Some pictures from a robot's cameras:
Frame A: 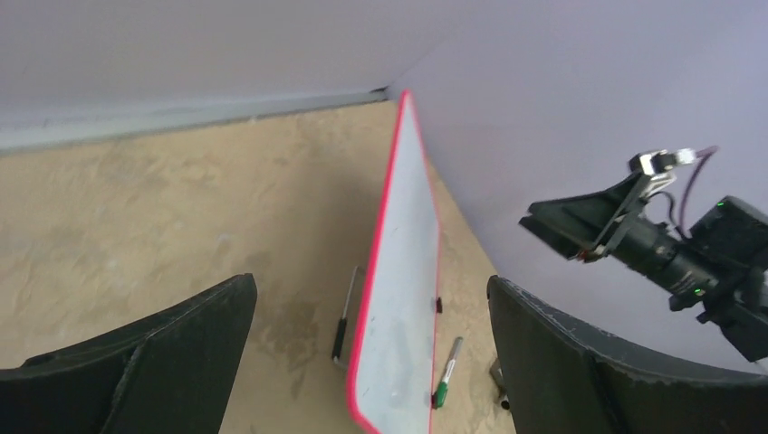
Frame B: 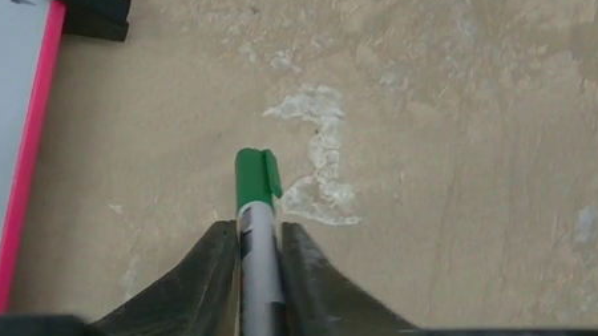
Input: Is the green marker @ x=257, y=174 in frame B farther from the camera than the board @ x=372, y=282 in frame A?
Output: Nope
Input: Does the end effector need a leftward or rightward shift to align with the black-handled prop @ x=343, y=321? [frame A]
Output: Left
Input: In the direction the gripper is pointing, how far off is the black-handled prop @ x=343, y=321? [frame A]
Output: About 16.4 cm
